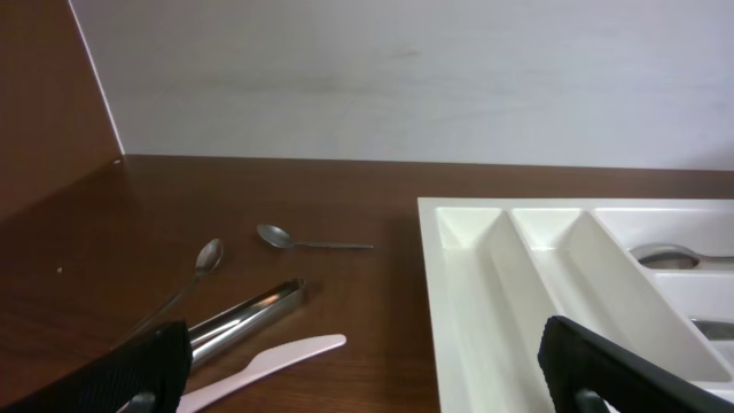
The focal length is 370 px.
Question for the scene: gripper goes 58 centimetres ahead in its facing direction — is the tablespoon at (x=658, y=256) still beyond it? no
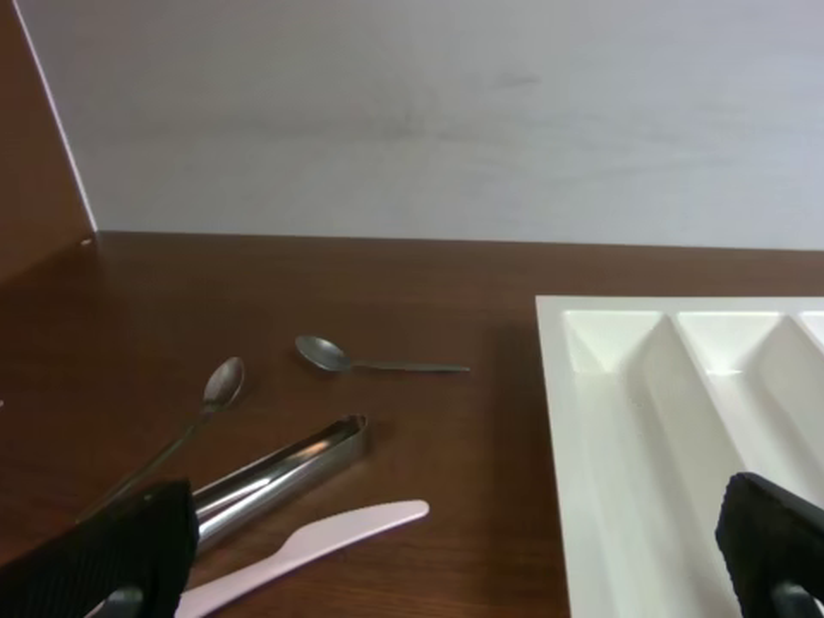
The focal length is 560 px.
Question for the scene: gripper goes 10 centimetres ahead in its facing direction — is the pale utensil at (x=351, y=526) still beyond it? yes
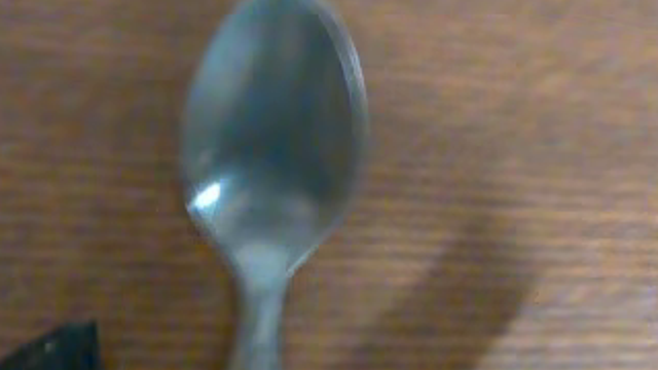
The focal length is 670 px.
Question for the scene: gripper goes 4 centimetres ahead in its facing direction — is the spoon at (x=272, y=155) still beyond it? no
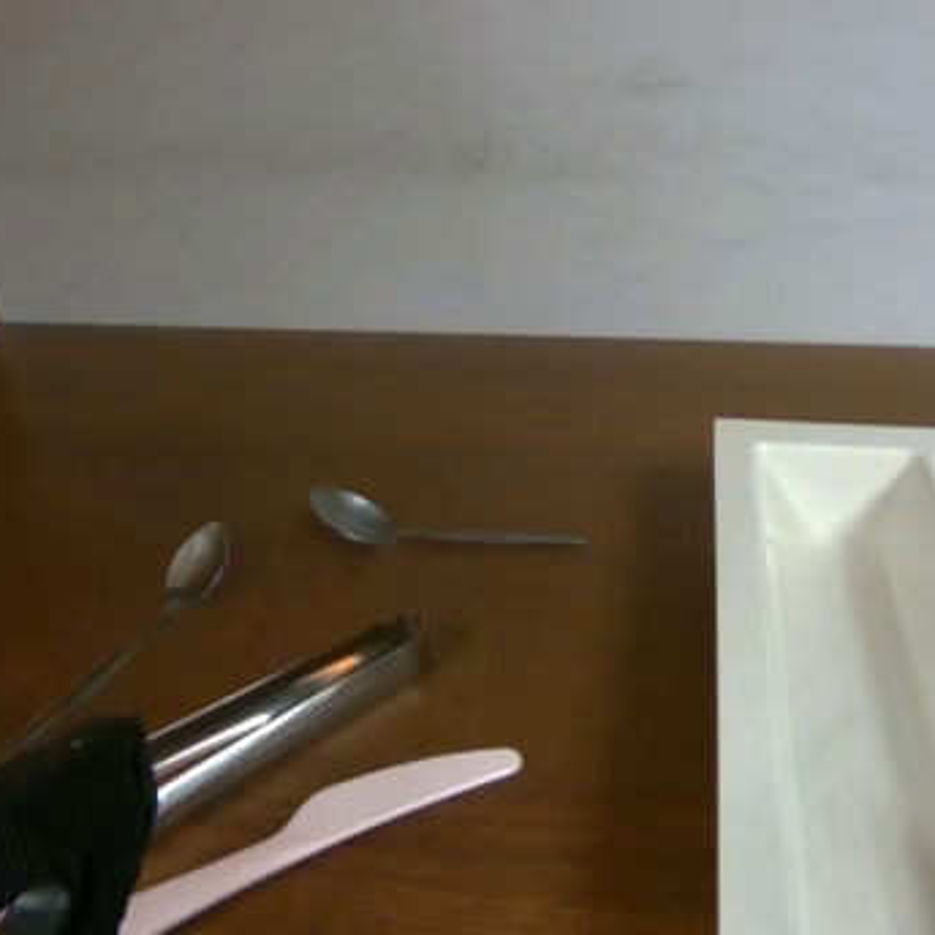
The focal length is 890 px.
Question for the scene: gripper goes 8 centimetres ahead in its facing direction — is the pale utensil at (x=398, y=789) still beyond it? yes
